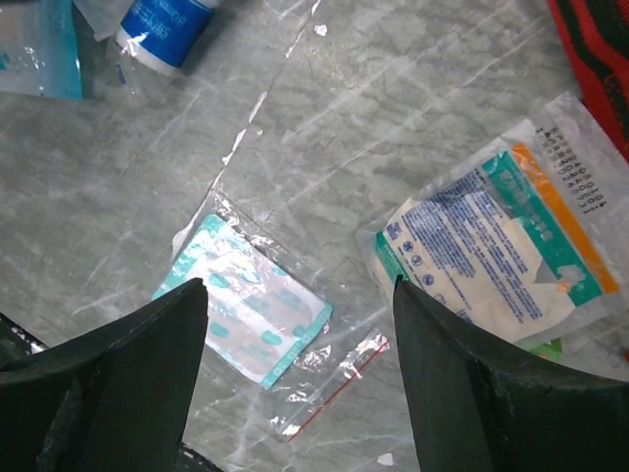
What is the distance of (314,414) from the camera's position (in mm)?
259

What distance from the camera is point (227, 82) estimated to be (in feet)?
0.770

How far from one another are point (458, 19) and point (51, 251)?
271 mm

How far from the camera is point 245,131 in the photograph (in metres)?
0.238

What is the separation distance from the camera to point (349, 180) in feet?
0.763

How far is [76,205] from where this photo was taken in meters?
0.263

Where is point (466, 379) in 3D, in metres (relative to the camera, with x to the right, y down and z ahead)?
(0.027, 0.025, 0.076)

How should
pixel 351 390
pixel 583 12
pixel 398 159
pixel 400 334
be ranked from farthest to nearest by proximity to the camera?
pixel 351 390 > pixel 398 159 > pixel 583 12 > pixel 400 334

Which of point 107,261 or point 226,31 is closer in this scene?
point 226,31

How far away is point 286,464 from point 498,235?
18.7 cm

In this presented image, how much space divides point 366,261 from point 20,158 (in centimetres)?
22.0

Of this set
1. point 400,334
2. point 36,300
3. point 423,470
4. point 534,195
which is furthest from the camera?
point 36,300

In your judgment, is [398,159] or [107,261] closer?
[398,159]

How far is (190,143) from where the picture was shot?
244mm

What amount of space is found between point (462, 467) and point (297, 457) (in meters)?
0.212

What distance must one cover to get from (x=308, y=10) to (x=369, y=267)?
0.452 feet

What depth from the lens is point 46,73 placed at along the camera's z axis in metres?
0.246

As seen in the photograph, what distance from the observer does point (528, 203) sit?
0.670 ft

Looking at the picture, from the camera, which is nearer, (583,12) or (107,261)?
(583,12)

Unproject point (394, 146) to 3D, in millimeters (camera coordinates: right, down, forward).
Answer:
(42, -47, 226)

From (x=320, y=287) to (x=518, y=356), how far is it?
0.547ft

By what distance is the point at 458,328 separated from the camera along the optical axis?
9.9 centimetres

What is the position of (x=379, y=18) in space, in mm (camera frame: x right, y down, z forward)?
(33, -109, 217)
